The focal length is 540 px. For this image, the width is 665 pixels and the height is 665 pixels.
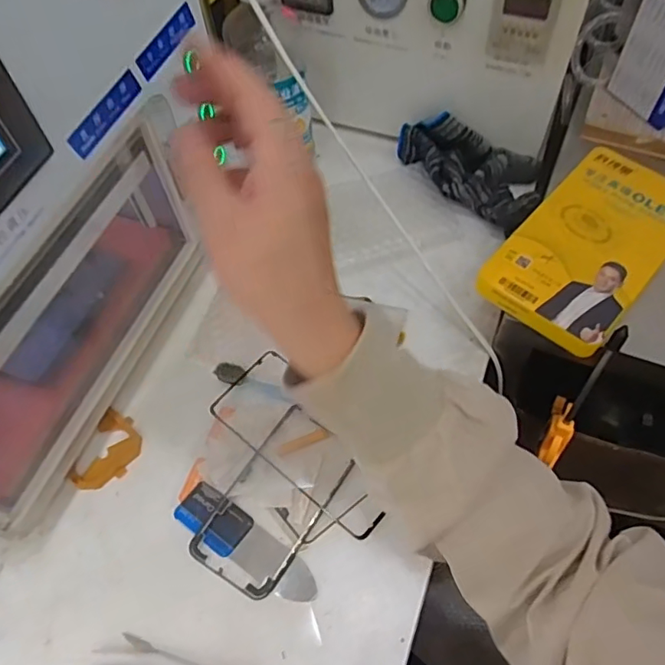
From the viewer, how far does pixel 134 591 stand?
366 mm

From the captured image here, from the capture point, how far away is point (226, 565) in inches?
14.62

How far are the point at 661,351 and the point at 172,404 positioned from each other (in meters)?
0.382

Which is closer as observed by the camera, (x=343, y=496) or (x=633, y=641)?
(x=633, y=641)

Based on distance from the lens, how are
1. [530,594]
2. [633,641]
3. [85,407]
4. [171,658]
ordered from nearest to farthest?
[633,641] < [530,594] < [171,658] < [85,407]

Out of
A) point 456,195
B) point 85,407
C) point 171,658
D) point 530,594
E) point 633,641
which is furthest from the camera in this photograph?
point 456,195

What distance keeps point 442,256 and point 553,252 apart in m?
0.126

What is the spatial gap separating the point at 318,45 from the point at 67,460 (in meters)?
0.444

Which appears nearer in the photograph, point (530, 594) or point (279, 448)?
point (530, 594)

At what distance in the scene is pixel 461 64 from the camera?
51.8 cm

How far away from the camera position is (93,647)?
0.345m

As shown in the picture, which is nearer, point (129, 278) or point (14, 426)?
point (14, 426)

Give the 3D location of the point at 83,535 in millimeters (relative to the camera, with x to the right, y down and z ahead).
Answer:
(-185, 152, 393)

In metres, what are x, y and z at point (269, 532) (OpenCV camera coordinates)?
(-0.046, 0.149, 0.385)

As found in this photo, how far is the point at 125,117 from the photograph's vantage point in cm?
37.6

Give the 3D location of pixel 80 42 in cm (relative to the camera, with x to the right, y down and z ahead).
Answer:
(-13.7, -15.5, 32.7)

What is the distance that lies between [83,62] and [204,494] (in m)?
0.282

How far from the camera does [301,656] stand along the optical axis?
0.339m

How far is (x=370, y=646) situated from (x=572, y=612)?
0.139m

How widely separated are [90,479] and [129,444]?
38mm

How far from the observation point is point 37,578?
377 mm

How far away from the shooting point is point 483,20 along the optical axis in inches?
18.73

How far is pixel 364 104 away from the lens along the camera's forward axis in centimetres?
59.2
